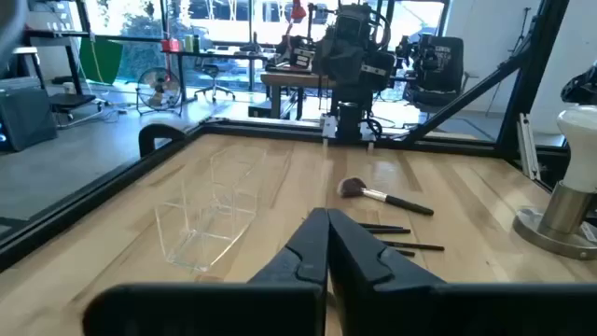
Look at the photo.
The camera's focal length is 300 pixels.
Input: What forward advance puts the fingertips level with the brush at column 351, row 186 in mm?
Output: 365
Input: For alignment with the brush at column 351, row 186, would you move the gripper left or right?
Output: right
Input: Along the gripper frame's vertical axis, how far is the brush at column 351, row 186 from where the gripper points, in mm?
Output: 139 down
